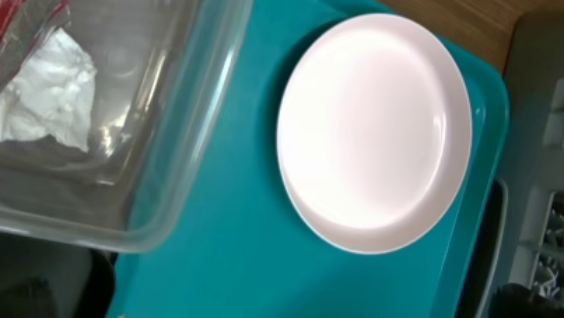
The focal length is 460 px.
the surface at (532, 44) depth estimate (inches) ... 17
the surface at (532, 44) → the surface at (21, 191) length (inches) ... 17
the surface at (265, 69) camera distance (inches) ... 13
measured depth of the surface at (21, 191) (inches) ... 11
